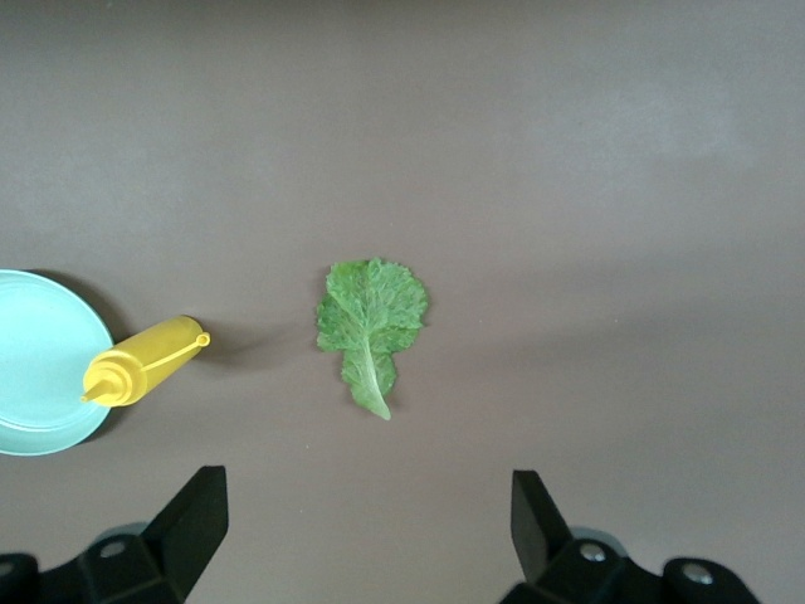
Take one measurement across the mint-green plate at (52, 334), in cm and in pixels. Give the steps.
Real span ~ 17.9 cm
Edges: (55, 283), (55, 451)
Span in the image = 451 - 283 = 168 px
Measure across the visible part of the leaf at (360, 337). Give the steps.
Real span ~ 13.8 cm
Edges: (345, 382), (388, 262)
Span in the image = sqrt((388 - 345)**2 + (382 - 262)**2) = 127 px
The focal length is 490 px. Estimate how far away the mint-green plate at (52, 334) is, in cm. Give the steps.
Distance = focal length * real span / span in the image = 490 * 17.9 / 168 = 52.2 cm
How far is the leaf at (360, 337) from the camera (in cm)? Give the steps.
Distance = focal length * real span / span in the image = 490 * 13.8 / 127 = 53.2 cm
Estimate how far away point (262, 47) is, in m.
0.47
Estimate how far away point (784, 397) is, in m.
0.58
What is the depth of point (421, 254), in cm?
52.3
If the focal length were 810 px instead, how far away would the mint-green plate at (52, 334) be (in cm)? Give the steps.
Distance = focal length * real span / span in the image = 810 * 17.9 / 168 = 86.3 cm
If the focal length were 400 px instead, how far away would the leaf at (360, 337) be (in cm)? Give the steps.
Distance = focal length * real span / span in the image = 400 * 13.8 / 127 = 43.5 cm
